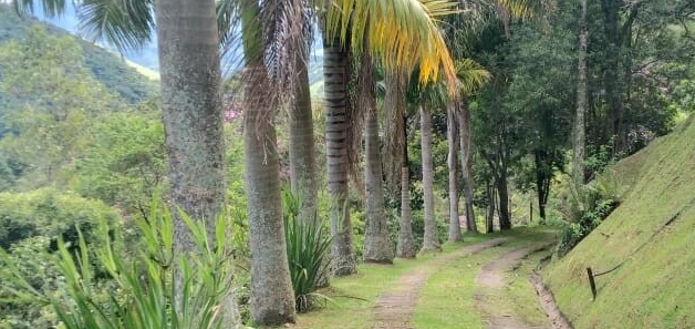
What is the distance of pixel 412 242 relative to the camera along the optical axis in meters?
18.2

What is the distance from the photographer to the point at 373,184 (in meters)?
15.0

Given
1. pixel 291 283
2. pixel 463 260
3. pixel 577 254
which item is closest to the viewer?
pixel 291 283

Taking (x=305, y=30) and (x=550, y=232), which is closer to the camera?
(x=305, y=30)

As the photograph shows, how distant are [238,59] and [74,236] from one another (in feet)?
32.2

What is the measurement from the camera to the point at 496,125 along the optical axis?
24.1 metres

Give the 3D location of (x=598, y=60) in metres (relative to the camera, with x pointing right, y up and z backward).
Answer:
(8.72, 3.62, -19.73)

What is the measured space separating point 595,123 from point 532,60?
5.10 meters

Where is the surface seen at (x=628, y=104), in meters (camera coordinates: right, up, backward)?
(10.31, 2.22, -20.63)

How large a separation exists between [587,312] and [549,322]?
1183 mm

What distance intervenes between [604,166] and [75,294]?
707 inches

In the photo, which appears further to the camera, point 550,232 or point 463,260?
point 550,232

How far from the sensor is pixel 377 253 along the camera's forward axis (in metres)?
15.4

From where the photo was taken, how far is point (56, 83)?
2613 centimetres

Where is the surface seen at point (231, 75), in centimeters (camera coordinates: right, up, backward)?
(-111, 86, -604)

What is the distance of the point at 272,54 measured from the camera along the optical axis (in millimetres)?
5680

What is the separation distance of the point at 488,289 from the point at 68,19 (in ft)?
29.2

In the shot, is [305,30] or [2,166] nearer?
[305,30]

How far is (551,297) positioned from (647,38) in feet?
42.4

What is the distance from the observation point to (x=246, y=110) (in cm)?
609

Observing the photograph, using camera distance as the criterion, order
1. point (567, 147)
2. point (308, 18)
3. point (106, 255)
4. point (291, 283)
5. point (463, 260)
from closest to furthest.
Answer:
point (106, 255), point (308, 18), point (291, 283), point (463, 260), point (567, 147)

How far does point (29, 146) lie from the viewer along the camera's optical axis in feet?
82.7

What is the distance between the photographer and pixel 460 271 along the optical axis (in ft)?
48.6
